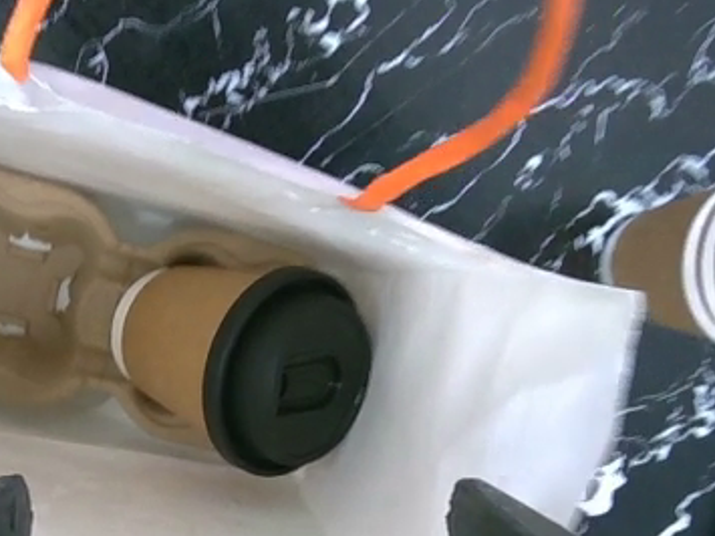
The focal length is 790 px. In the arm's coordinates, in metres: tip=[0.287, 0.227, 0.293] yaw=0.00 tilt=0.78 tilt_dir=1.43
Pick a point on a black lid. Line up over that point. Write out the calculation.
Black lid: at (287, 373)
Going straight down, the gripper lands at: (185, 394)
Error right in the picture: about 0.039 m
Error up in the picture: about 0.008 m
Picture right, in the arm's axes = (cos(yaw), sin(yaw)) = (cos(0.00), sin(0.00)) = (1.000, 0.000)
Picture up, in the arm's axes = (-sin(yaw), cos(yaw)) = (0.000, 1.000)
Move = error right * picture right + error up * picture up = 0.039 * (1.000, 0.000) + 0.008 * (0.000, 1.000) = (0.039, 0.008) m
New position = tip + move = (0.287, 0.227) + (0.039, 0.008) = (0.326, 0.235) m
Length of the move = sqrt(0.039^2 + 0.008^2) = 0.040 m
Lined up to begin with (within 0.02 m)? 0.040 >= 0.02, so no
